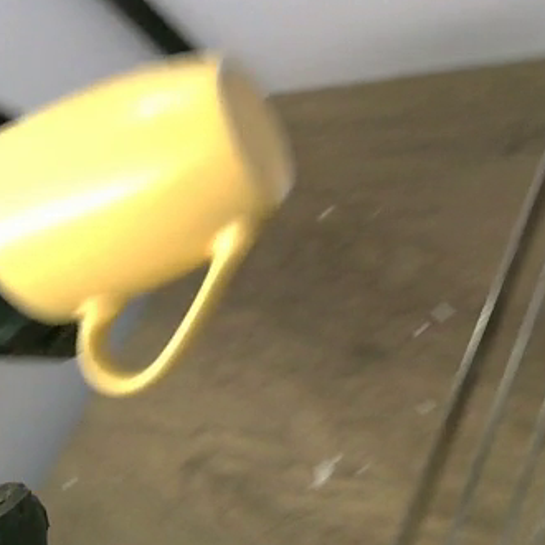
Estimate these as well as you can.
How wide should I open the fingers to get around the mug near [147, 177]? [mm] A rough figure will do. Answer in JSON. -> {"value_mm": 123}
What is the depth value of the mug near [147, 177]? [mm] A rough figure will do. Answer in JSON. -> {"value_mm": 215}
